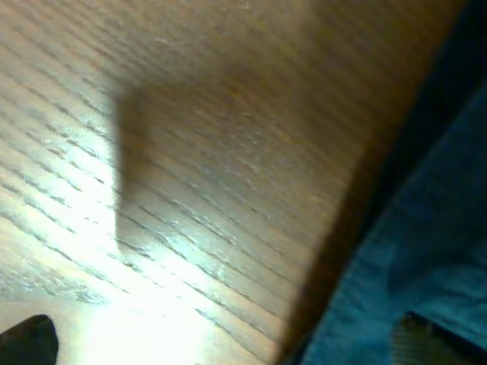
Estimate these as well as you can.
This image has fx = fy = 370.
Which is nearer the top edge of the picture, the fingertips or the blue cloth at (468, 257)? the blue cloth at (468, 257)
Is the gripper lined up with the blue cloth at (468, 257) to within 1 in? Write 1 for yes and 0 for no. 0
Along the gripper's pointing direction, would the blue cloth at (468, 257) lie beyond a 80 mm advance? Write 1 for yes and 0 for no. 0
